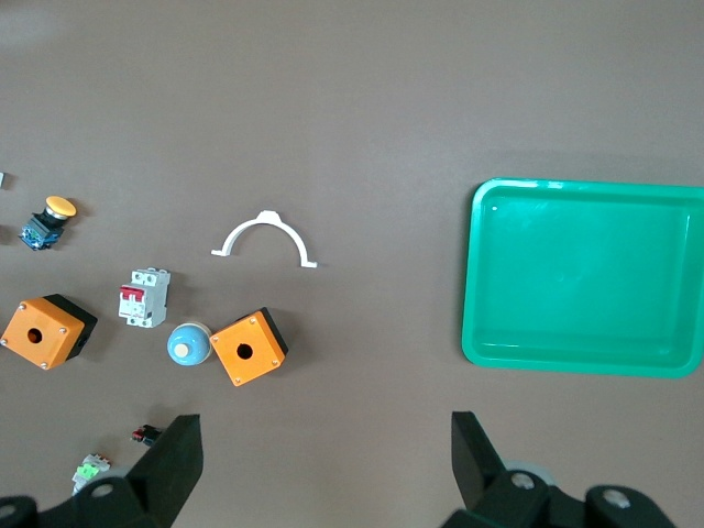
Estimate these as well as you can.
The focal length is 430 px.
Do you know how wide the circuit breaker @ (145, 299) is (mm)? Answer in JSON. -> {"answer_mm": 64}
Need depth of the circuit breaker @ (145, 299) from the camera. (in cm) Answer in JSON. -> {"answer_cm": 57.4}
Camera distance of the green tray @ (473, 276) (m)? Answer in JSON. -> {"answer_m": 0.587}
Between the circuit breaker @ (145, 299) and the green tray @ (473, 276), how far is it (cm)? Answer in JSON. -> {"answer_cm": 44.8}
